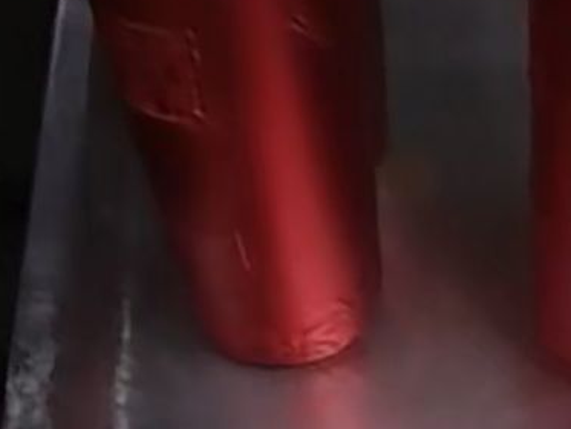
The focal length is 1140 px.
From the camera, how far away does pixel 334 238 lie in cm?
41.3

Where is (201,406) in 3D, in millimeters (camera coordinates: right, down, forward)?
(-31, 73, 445)

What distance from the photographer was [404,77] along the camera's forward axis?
0.634m

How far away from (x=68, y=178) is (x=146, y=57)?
0.157 metres

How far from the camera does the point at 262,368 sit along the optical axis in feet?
1.491

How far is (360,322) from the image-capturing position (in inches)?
17.75

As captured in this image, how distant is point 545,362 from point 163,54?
19.0cm

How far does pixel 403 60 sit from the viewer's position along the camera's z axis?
63.2 centimetres

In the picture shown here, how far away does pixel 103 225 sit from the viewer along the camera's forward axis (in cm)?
54.4

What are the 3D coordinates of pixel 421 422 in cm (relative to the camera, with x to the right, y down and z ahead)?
(5.0, 7.8, 42.7)

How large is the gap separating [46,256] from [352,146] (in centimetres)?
16.4

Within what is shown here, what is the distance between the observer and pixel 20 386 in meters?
0.458

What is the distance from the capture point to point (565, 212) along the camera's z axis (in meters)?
0.427

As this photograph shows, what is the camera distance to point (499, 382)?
0.440m

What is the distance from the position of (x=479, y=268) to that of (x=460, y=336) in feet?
0.159

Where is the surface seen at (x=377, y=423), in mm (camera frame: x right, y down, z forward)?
(34, 78, 428)
